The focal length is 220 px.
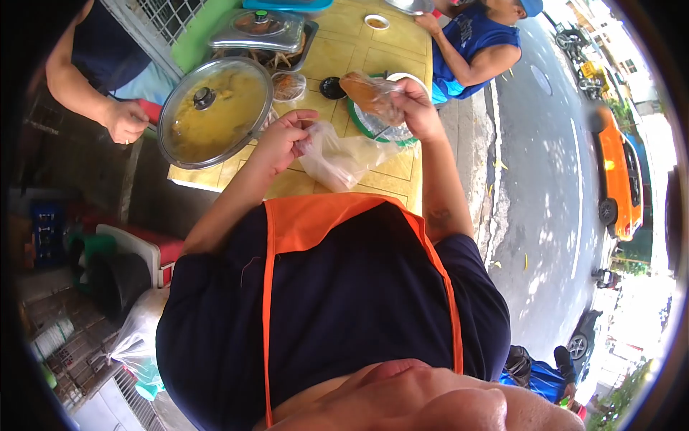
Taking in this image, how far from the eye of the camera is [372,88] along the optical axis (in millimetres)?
317

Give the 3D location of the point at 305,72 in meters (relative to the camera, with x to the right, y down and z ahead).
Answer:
(-0.124, -0.459, 0.563)

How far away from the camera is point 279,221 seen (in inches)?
10.49

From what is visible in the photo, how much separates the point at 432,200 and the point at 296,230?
0.244m

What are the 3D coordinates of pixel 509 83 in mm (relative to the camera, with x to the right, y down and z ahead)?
(1930, -1619, 1673)

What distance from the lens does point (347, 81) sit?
0.318 m

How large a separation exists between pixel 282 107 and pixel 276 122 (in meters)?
0.275

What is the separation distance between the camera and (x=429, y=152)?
1.147 ft

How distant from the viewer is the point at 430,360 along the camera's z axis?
0.502ft

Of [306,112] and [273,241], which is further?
[306,112]

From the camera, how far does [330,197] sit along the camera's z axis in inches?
12.02

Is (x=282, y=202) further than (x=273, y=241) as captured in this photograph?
Yes

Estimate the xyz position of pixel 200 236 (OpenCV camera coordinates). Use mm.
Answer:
(-227, 23, 292)

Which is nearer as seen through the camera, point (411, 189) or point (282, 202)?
point (282, 202)

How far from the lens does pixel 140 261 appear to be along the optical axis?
2.213 feet

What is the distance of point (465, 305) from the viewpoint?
0.644 feet

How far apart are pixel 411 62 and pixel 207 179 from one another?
2.429 feet

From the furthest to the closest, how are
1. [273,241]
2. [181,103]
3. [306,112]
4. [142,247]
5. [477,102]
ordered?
1. [477,102]
2. [142,247]
3. [181,103]
4. [306,112]
5. [273,241]

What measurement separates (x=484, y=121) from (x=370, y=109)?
193.5cm

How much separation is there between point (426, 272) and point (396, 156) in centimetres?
43.9

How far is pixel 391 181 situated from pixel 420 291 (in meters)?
0.436

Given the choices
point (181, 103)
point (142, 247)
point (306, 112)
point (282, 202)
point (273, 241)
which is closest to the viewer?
point (273, 241)

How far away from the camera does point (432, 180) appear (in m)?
0.361
